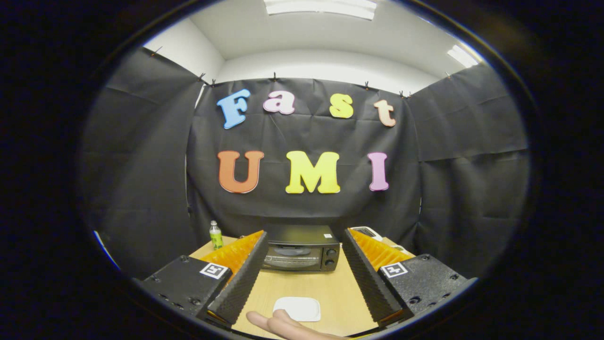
the point at (399, 112) → the white cap near (214, 223) length (cm) = 165
depth at the point at (295, 183) (cm) = 95
distance from camera to the white cap near (214, 223) (cm) = 61
the point at (402, 121) distance to camera (cm) = 109
depth order the point at (399, 112) vs the point at (341, 228) - farther = point at (399, 112)
the point at (372, 120) distance from lens (cm) = 108
